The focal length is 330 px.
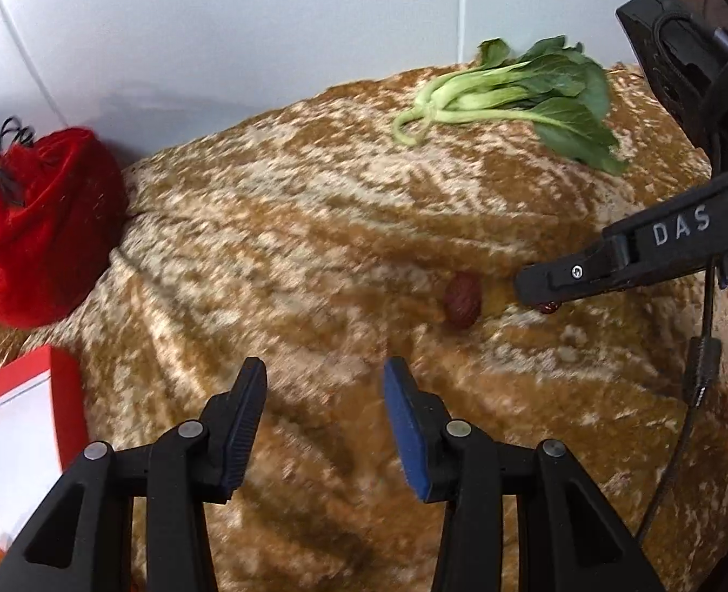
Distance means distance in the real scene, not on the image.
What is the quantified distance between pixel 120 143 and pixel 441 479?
343 millimetres

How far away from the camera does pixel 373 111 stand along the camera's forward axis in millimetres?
246

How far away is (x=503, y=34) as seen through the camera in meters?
0.238

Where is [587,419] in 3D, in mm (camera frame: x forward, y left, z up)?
(125, -109, -60)

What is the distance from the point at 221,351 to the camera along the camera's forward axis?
155 mm

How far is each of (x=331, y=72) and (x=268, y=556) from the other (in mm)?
346

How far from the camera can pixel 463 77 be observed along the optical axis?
0.736ft

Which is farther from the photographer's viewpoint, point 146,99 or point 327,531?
point 146,99

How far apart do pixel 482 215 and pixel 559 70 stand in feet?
0.606

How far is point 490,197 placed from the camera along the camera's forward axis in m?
0.192

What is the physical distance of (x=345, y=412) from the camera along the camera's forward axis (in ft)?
0.480

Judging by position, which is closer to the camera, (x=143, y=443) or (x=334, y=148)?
(x=143, y=443)

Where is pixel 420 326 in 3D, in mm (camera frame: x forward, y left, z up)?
(165, -28, -15)

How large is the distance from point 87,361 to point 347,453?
16.3cm

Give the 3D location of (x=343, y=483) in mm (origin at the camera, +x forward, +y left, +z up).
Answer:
(132, 7, -84)

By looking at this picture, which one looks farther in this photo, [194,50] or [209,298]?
[194,50]

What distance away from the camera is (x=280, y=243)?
0.610 ft

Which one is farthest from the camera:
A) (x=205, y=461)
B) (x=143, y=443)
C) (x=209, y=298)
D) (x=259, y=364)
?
(x=209, y=298)

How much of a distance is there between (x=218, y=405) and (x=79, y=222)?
6.84 inches

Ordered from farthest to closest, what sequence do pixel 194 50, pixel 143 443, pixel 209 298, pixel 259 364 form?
1. pixel 194 50
2. pixel 209 298
3. pixel 143 443
4. pixel 259 364

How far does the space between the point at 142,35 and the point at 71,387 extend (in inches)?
10.34

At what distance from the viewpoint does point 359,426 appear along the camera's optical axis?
0.144 metres

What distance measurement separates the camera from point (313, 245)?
18.3 centimetres
